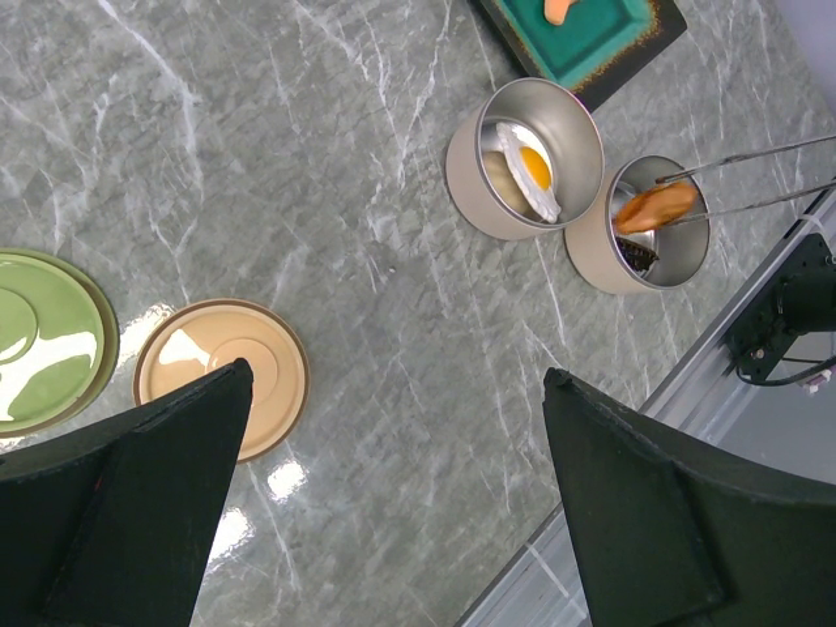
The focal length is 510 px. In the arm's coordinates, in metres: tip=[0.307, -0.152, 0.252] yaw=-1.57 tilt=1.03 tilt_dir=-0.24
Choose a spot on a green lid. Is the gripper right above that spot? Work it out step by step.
Green lid: at (50, 320)
Where the gripper would land: (291, 370)
Error right in the image ≈ -0.147 m
Error up in the image ≈ 0.028 m
Image right, in the arm's axes = (cos(yaw), sin(yaw)) = (cos(-1.57), sin(-1.57)) = (0.001, -1.000)
Image up, in the arm's axes = (-sin(yaw), cos(yaw)) = (1.000, 0.001)
Move = error right * image right + error up * image up = -0.147 * (0.001, -1.000) + 0.028 * (1.000, 0.001) = (0.028, 0.147) m
New position = tip + move = (0.307, -0.152) + (0.028, 0.147) = (0.335, -0.005) m
Length of the move = sqrt(0.028^2 + 0.147^2) = 0.150 m
Lined up (within 0.02 m)? 0.150 >= 0.02, so no
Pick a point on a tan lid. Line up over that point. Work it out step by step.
Tan lid: at (207, 333)
Where the gripper would land: (291, 370)
Error right in the image ≈ -0.057 m
Error up in the image ≈ 0.024 m
Image right, in the arm's axes = (cos(yaw), sin(yaw)) = (cos(-1.57), sin(-1.57)) = (0.001, -1.000)
Image up, in the arm's axes = (-sin(yaw), cos(yaw)) = (1.000, 0.001)
Move = error right * image right + error up * image up = -0.057 * (0.001, -1.000) + 0.024 * (1.000, 0.001) = (0.024, 0.057) m
New position = tip + move = (0.307, -0.152) + (0.024, 0.057) = (0.331, -0.095) m
Length of the move = sqrt(0.024^2 + 0.057^2) = 0.062 m
Lined up before moving (within 0.02 m)? 0.062 >= 0.02, so no
